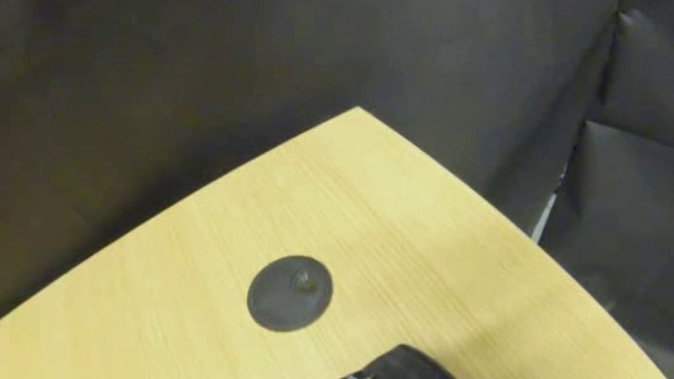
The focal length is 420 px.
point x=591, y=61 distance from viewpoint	16.8 in
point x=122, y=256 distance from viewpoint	11.2 in
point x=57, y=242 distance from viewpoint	10.5 in
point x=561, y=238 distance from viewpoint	27.3 in
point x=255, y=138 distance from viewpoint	12.6 in
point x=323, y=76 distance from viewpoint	12.5 in
